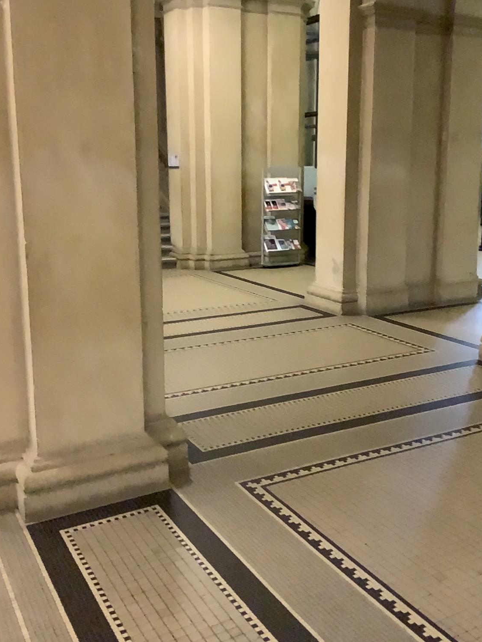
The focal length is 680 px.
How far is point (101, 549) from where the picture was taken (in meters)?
2.99

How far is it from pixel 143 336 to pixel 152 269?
35 cm

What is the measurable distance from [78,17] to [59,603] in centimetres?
244

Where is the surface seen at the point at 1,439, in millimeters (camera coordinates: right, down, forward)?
(-1177, 582, 3406)

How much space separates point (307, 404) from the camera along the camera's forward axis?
468cm

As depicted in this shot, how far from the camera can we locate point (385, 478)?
11.8ft

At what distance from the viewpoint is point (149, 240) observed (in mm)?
3459

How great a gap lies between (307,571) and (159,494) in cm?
94

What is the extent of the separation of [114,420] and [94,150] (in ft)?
4.41

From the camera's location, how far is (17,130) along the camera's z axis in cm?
308

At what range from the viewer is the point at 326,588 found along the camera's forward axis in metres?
2.71

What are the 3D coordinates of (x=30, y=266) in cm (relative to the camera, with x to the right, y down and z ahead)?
(-97, -26, 315)

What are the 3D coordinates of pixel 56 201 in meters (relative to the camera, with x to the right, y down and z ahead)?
(-0.85, -0.55, 3.10)

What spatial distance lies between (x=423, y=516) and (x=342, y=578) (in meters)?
0.64

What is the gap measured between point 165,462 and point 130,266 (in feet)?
3.42

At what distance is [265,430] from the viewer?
426cm

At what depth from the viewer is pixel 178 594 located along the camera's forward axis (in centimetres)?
268

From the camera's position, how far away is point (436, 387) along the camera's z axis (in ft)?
16.2
